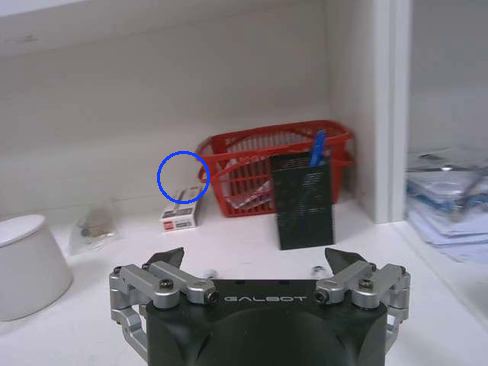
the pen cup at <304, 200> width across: 7.0 cm
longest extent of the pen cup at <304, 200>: 13.0 cm
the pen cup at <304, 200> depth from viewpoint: 36.5 cm
